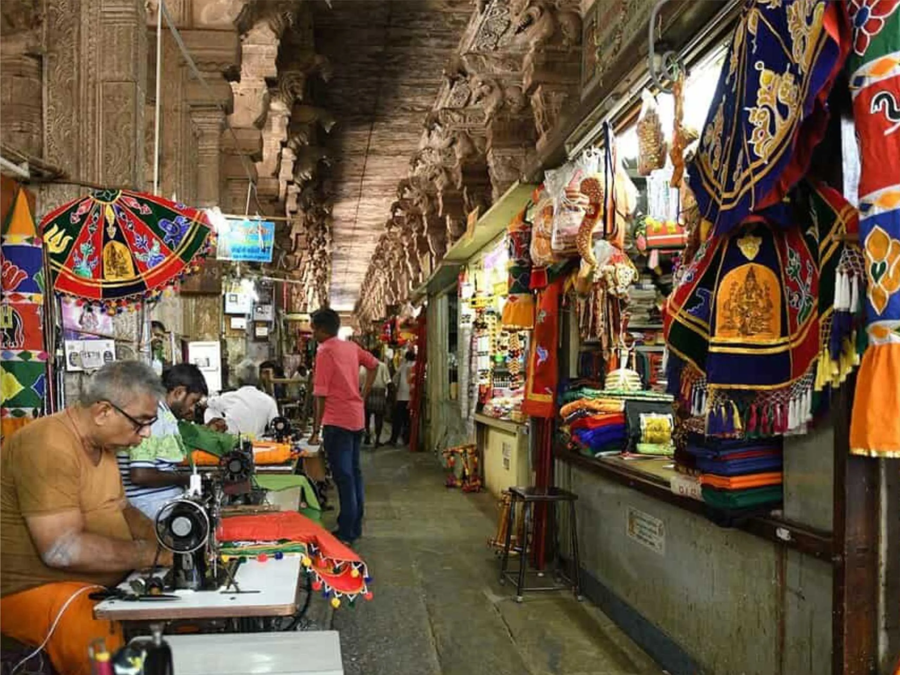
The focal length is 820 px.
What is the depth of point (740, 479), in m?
3.271
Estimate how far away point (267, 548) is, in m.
3.203
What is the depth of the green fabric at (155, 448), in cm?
401.2
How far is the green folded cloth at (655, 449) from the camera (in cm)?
538.7
